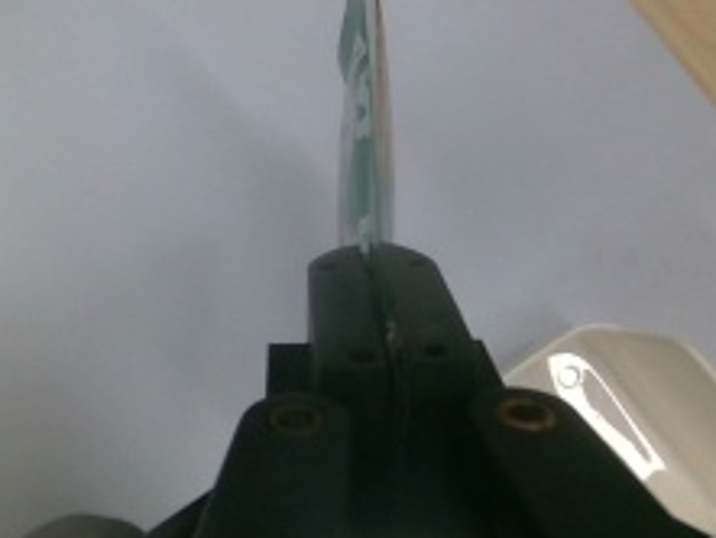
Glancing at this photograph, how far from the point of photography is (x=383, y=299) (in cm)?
10.4

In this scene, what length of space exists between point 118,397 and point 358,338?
31.2 cm

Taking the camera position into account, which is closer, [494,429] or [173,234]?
[494,429]

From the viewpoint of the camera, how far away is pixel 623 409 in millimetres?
342

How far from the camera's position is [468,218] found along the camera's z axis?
36.6 cm

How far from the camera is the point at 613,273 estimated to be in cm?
36.3

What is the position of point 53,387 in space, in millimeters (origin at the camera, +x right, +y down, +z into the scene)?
(-166, 64, 371)

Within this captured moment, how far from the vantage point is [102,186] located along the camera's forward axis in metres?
0.372

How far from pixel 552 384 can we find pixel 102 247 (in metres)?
0.242

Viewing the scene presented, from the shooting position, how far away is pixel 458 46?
370mm

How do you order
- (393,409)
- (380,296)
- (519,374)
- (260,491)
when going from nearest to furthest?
(260,491), (393,409), (380,296), (519,374)

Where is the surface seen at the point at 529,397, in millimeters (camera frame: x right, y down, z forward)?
(18, 14, 78)

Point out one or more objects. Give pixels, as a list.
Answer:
- thin pouch [364,82]

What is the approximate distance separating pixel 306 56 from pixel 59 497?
271mm

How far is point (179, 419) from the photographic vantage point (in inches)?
14.47

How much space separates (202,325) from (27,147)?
0.139 meters

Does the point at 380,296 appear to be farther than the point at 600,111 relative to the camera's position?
No

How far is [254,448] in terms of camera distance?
0.226 feet
